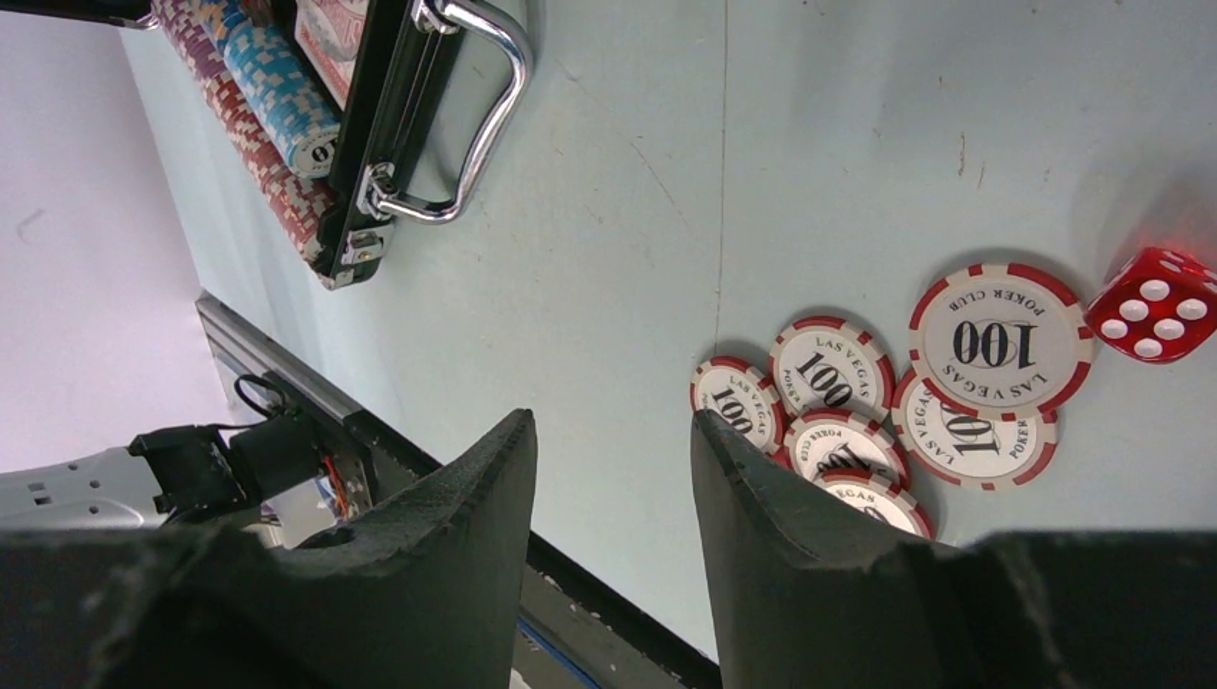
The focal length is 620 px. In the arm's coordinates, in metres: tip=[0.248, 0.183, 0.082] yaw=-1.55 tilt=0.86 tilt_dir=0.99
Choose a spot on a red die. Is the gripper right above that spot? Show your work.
Red die: at (1151, 315)
Where the gripper would land: (775, 327)
Error right in the image ≈ 0.088 m
Error up in the image ≈ 0.034 m
Image right, in the arm's axes = (cos(yaw), sin(yaw)) = (cos(-1.55), sin(-1.55)) = (0.021, -1.000)
Image up, in the arm's axes = (-sin(yaw), cos(yaw)) = (1.000, 0.021)
Move = error right * image right + error up * image up = 0.088 * (0.021, -1.000) + 0.034 * (1.000, 0.021) = (0.036, -0.087) m
New position = tip + move = (0.248, 0.183) + (0.036, -0.087) = (0.284, 0.096) m
Length of the move = sqrt(0.036^2 + (-0.087)^2) = 0.094 m
Lined up (within 0.02 m)? 0.094 >= 0.02, so no
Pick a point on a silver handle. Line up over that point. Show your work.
Silver handle: at (378, 187)
Where the gripper would land: (775, 327)
Error right in the image ≈ -0.181 m
Error up in the image ≈ 0.028 m
Image right, in the arm's axes = (cos(yaw), sin(yaw)) = (cos(-1.55), sin(-1.55)) = (0.021, -1.000)
Image up, in the arm's axes = (-sin(yaw), cos(yaw)) = (1.000, 0.021)
Move = error right * image right + error up * image up = -0.181 * (0.021, -1.000) + 0.028 * (1.000, 0.021) = (0.024, 0.182) m
New position = tip + move = (0.248, 0.183) + (0.024, 0.182) = (0.272, 0.365) m
Length of the move = sqrt(0.024^2 + 0.182^2) = 0.184 m
Lined up already (within 0.02 m)? 0.184 >= 0.02, so no
